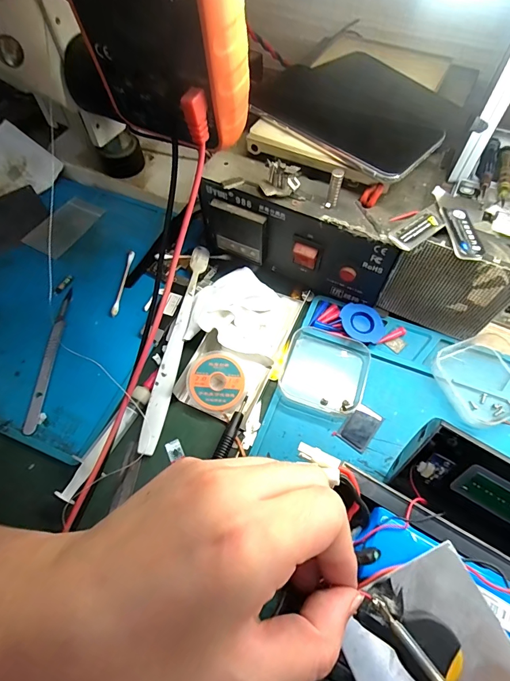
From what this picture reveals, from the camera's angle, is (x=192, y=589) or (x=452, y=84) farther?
(x=452, y=84)

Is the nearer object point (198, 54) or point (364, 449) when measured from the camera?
point (198, 54)

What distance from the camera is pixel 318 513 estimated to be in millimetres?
135

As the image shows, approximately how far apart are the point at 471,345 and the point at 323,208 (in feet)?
0.526

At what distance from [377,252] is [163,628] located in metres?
0.235

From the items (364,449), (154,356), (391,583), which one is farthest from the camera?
(154,356)

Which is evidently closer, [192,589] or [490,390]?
[192,589]

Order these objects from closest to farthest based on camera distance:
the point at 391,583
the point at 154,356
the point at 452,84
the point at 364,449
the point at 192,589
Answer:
the point at 192,589 → the point at 391,583 → the point at 364,449 → the point at 154,356 → the point at 452,84

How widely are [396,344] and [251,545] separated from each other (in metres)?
0.220

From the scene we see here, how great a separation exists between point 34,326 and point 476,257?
33.6cm

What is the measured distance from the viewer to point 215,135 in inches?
7.94

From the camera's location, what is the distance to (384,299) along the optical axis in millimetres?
298

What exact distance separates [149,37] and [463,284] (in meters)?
0.236

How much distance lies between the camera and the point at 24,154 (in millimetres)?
373

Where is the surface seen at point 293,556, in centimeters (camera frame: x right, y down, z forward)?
(1.3, 7.4, 12.4)

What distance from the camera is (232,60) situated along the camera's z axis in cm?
17.3

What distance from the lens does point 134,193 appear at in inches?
14.16

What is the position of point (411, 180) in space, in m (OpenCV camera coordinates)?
(0.117, -0.120, 0.270)

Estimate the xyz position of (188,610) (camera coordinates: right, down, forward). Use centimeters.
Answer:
(-2.1, 8.7, 11.6)

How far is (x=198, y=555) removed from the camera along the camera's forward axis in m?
0.120

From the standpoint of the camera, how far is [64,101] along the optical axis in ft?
0.868

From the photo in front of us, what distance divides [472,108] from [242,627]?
449 millimetres

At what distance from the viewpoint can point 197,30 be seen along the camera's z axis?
15.9 cm
